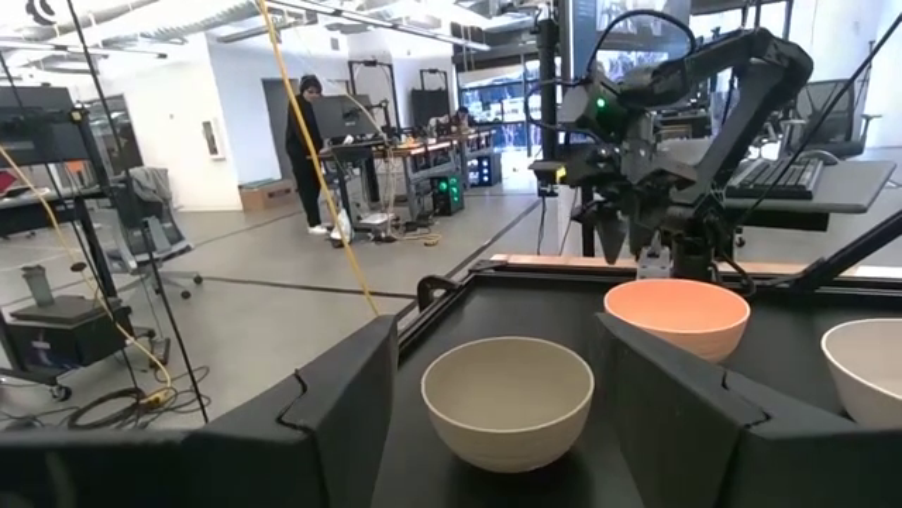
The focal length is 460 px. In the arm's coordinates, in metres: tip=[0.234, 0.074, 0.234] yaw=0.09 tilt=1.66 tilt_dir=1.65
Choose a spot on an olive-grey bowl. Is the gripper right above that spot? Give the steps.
Olive-grey bowl: pixel (508, 402)
Going straight down, the gripper lands: below the image
Error right in the image ≈ 0.022 m
Error up in the image ≈ 0.311 m
Image right, in the arm's axes = (cos(yaw), sin(yaw)) = (cos(0.09), sin(0.09)) = (0.996, 0.090)
Image up, in the arm's axes = (-sin(yaw), cos(yaw)) = (-0.090, 0.996)
Move = error right * image right + error up * image up = 0.022 * (0.996, 0.090) + 0.311 * (-0.090, 0.996) = (-0.006, 0.312) m
Goal = tip + move = (0.234, 0.074) + (-0.006, 0.312) = (0.228, 0.386) m
Length of the move = sqrt((-0.006)^2 + 0.312^2) = 0.312 m
Lined up (within 0.02 m)? 0.312 >= 0.02, so no
